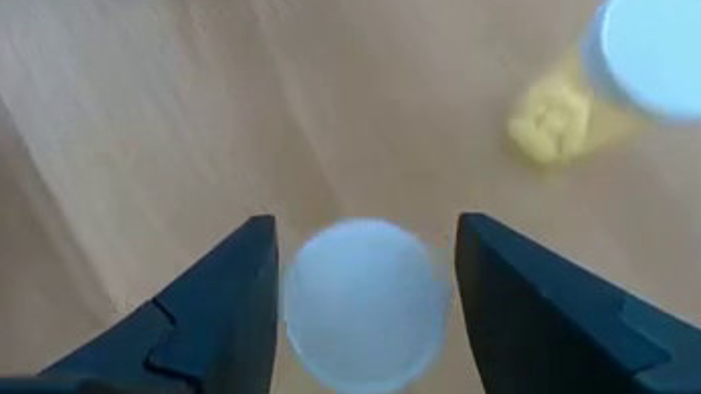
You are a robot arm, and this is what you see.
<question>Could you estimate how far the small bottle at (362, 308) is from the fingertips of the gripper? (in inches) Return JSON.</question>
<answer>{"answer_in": 0.7}</answer>
